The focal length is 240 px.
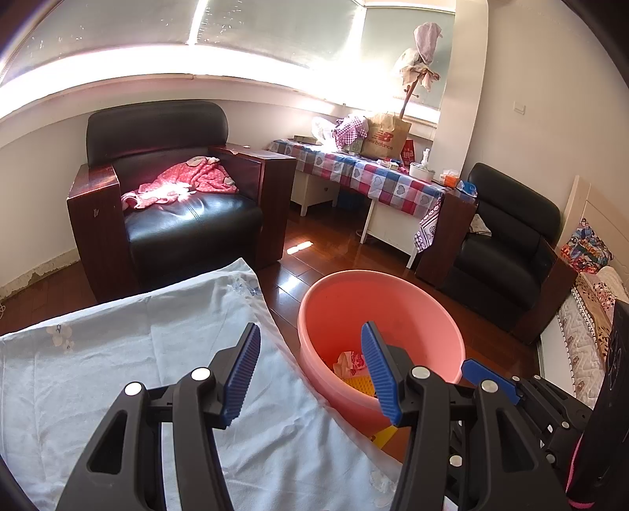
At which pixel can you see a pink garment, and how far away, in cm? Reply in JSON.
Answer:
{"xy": [196, 177], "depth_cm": 97.7}

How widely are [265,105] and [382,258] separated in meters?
1.334

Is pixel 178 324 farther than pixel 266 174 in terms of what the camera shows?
No

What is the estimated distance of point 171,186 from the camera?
89.1 cm

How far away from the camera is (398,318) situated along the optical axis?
1.250 feet

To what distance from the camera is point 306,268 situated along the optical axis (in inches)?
49.34

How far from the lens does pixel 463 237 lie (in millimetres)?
1065

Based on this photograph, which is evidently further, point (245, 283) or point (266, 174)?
point (266, 174)

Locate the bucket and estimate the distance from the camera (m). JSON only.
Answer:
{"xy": [393, 311], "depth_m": 0.382}

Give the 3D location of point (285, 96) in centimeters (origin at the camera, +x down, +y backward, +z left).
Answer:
(-126.0, -145.8, 19.8)

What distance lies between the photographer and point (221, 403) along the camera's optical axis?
6.7cm

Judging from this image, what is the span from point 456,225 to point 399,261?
19.07 inches

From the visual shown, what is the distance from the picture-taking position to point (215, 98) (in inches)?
43.36

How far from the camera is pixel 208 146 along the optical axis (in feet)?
3.641

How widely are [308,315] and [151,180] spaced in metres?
1.061

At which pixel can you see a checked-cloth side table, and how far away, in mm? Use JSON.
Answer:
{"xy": [374, 177], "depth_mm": 1322}

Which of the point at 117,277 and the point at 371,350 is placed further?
the point at 117,277

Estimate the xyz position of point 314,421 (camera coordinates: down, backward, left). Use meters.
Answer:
(0.146, -0.197, -0.002)

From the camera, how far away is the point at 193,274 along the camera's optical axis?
0.838 meters

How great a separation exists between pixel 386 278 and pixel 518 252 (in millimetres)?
1413
